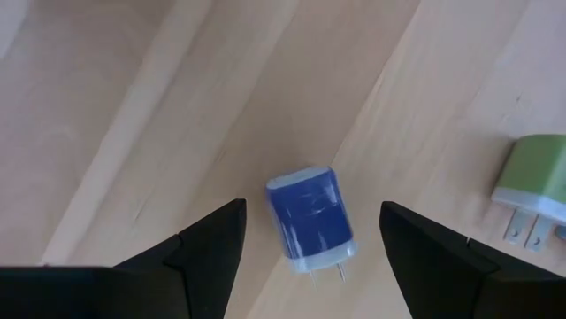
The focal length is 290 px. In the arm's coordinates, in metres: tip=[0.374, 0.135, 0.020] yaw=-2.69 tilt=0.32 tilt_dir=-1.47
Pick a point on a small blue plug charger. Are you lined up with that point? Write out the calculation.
Small blue plug charger: pixel (310, 218)
Where the gripper would land: (312, 212)
Gap right in the picture ≈ -0.002 m
Gap up in the picture ≈ -0.001 m
Picture right, in the arm's axes = (cos(yaw), sin(yaw)) = (cos(-2.69), sin(-2.69)) = (-0.900, -0.436)
Picture up, in the arm's axes = (-sin(yaw), cos(yaw)) = (0.436, -0.900)
Move = gap right × picture right + gap up × picture up = -0.002 × (-0.900, -0.436) + (-0.001) × (0.436, -0.900) = (0.001, 0.002) m
Goal = tip + move = (0.374, 0.135) + (0.001, 0.002) = (0.375, 0.137) m
Distance to move = √(0.001² + 0.002²) = 0.002 m
Lined up (within 0.02 m)? 0.002 < 0.02, so yes
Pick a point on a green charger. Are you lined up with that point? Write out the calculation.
Green charger: pixel (534, 184)
Where the gripper would land: (312, 212)
Gap right in the picture ≈ 0.098 m
Gap up in the picture ≈ 0.008 m
Picture right, in the arm's axes = (cos(yaw), sin(yaw)) = (cos(-2.69), sin(-2.69)) = (-0.900, -0.436)
Picture up, in the arm's axes = (-sin(yaw), cos(yaw)) = (0.436, -0.900)
Move = gap right × picture right + gap up × picture up = 0.098 × (-0.900, -0.436) + 0.008 × (0.436, -0.900) = (-0.085, -0.050) m
Goal = tip + move = (0.374, 0.135) + (-0.085, -0.050) = (0.289, 0.085) m
Distance to move = √((-0.085)² + (-0.050)²) = 0.099 m
Lined up (within 0.02 m)? 0.099 ≥ 0.02, so no
